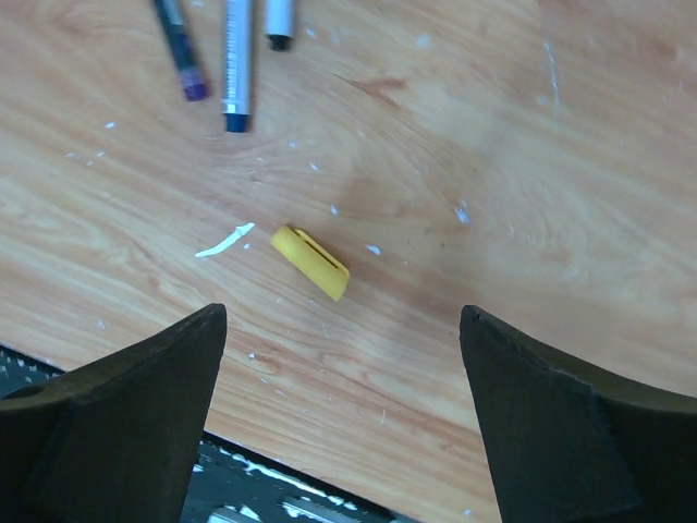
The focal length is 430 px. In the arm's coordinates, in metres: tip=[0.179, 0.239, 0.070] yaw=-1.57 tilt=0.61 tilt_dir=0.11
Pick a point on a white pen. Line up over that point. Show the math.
White pen: pixel (281, 37)
Spot straight below the gripper: (339, 272)
Error right in the picture ≈ -0.023 m
Error up in the picture ≈ 0.100 m
Picture right, in the arm's axes = (cos(yaw), sin(yaw)) = (cos(-1.57), sin(-1.57)) = (0.001, -1.000)
Picture up, in the arm's axes = (-sin(yaw), cos(yaw)) = (1.000, 0.001)
Move = error right * picture right + error up * picture up = -0.023 * (0.001, -1.000) + 0.100 * (1.000, 0.001) = (0.100, 0.023) m
New position = tip + move = (0.179, 0.239) + (0.100, 0.023) = (0.279, 0.262) m
Length of the move = sqrt(0.100^2 + 0.023^2) = 0.103 m
Lined up before moving (within 0.02 m)? 0.103 >= 0.02, so no
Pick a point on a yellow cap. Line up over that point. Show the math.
Yellow cap: pixel (294, 244)
Spot straight below the gripper: (339, 272)
Error right in the picture ≈ -0.021 m
Error up in the picture ≈ 0.013 m
Picture right, in the arm's axes = (cos(yaw), sin(yaw)) = (cos(-1.57), sin(-1.57)) = (0.001, -1.000)
Picture up, in the arm's axes = (-sin(yaw), cos(yaw)) = (1.000, 0.001)
Move = error right * picture right + error up * picture up = -0.021 * (0.001, -1.000) + 0.013 * (1.000, 0.001) = (0.013, 0.021) m
New position = tip + move = (0.179, 0.239) + (0.013, 0.021) = (0.192, 0.260) m
Length of the move = sqrt(0.013^2 + 0.021^2) = 0.025 m
Lined up before moving (within 0.02 m)? 0.025 >= 0.02, so no
